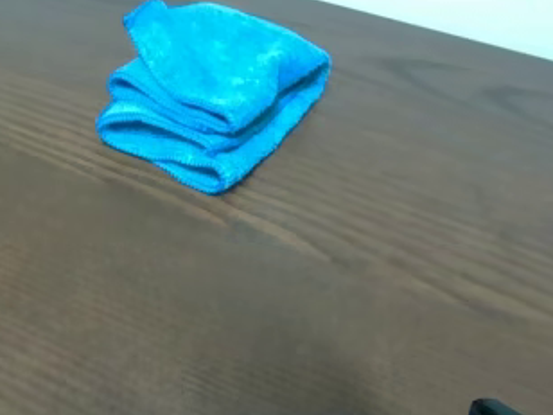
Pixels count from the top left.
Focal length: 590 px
[request] Identify the one closer to the camera: pixel x=124, y=139 or pixel x=304, y=369. Answer in JSON.
[reply] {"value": "pixel x=304, y=369"}
